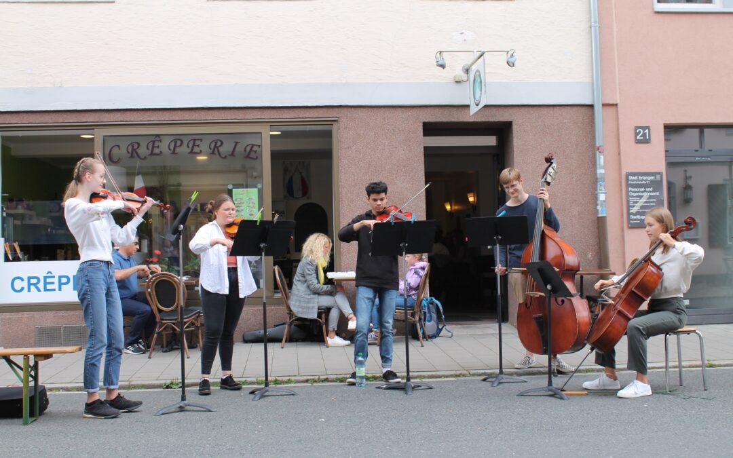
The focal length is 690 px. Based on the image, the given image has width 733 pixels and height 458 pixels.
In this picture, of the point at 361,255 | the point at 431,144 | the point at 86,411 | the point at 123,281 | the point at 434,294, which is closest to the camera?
the point at 86,411

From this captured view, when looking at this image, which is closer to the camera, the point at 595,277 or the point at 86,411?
the point at 86,411

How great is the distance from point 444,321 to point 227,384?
437cm

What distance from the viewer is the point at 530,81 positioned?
31.1 ft

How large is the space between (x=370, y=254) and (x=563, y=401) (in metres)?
2.08

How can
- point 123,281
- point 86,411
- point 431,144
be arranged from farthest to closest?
point 431,144
point 123,281
point 86,411

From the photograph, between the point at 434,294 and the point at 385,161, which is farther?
the point at 434,294

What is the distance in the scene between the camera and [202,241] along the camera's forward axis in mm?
5949

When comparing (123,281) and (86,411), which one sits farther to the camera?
(123,281)

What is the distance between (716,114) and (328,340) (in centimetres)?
629

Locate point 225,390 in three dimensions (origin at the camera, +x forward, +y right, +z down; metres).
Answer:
(6.41, -1.32, 1.51)

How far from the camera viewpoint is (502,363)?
22.8ft

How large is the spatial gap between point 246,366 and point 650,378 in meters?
4.16

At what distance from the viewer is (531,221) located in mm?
6766

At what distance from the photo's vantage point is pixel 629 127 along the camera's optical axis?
9516mm

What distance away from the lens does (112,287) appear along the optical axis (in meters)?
5.49

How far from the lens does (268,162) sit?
9.30m

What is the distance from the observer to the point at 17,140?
30.1 feet

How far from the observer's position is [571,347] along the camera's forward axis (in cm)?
593

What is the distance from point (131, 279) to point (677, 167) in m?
7.65

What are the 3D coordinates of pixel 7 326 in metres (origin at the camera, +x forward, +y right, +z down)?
(8.80, -4.61, 1.24)

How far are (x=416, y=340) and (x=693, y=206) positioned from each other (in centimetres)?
458

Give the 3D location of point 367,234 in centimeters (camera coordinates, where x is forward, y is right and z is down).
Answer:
(636, 1, 5)
